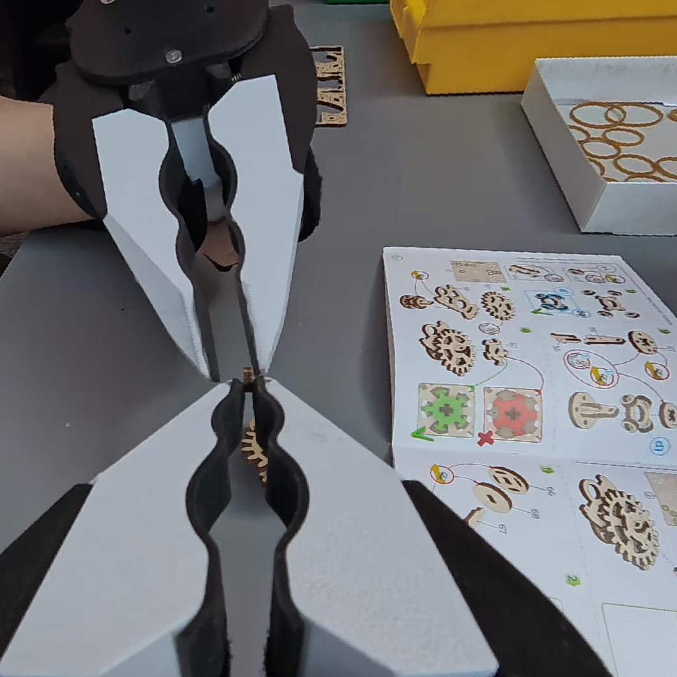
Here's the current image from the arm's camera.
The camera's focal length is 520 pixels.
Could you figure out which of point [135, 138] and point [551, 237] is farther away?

point [551, 237]

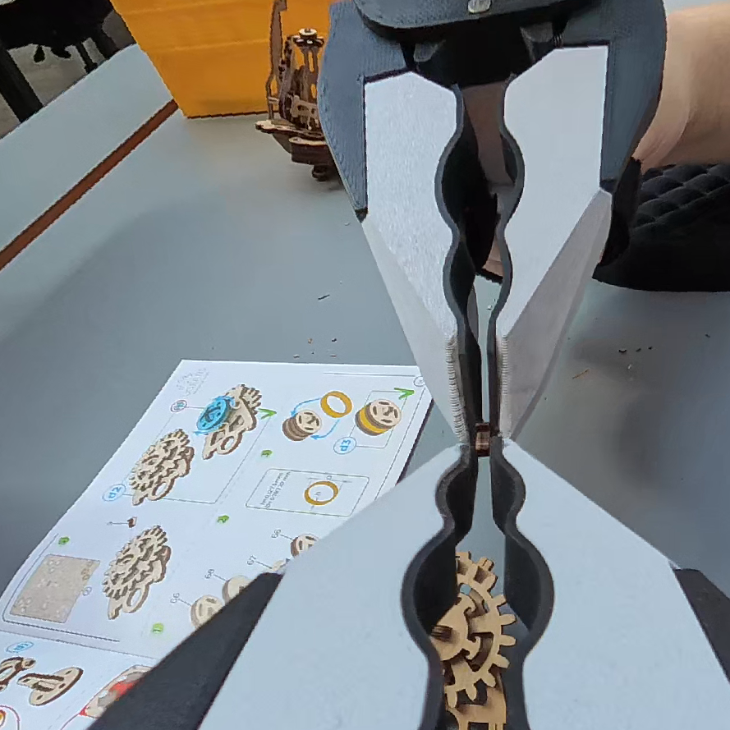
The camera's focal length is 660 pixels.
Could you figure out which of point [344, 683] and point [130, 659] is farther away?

point [130, 659]

